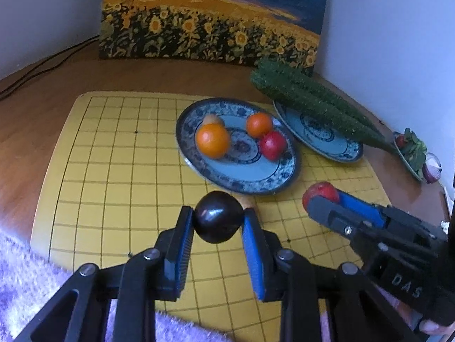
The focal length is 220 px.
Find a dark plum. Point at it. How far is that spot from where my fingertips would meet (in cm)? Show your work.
Where the fingertips would meet: at (215, 214), depth ~ 13.1 cm
Dark plum: at (219, 216), depth ~ 10.7 cm
Ahead = object depth - fingertip depth = 10.7 - 13.1 = -2.4 cm
Right of the fingertips ~ 0.2 cm
Down from the fingertips ~ -0.5 cm
Total distance = sqrt(ahead**2 + right**2 + down**2) = sqrt((-2.4)**2 + 0.2**2 + (-0.5)**2) = 2.5 cm
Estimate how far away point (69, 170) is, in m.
0.174
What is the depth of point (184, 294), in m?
0.136
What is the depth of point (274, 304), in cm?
14.2
